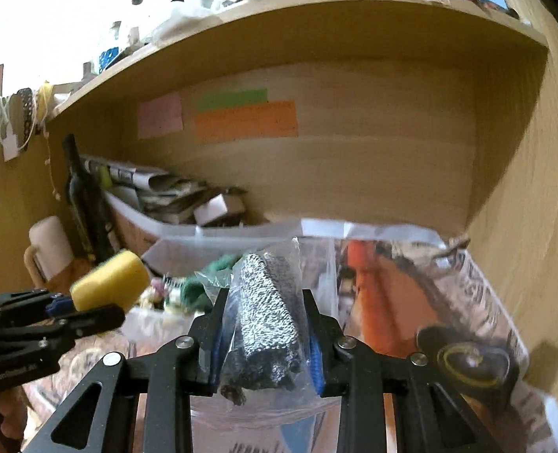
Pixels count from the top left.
[request] Check whether the distance from the camera to the dark bottle near <83, 197> is below 200 mm. (Y/N)
[reply] N
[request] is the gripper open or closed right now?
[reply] it's closed around a clear plastic bag with something grey in it.
[request] Compare the depth of the surface at <113, 215> and the surface at <264, 242>; which is closer to the camera?
[reply] the surface at <264, 242>
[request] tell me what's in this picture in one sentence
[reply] a black gripper holds a clear plastic bag with something dark grey inside over a cluttered wooden nook with a white bin, a dark bottle, a mug and a stack of papers, while another black gripper on the left holds something yellow.
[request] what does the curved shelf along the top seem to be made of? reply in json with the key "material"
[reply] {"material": "wood"}
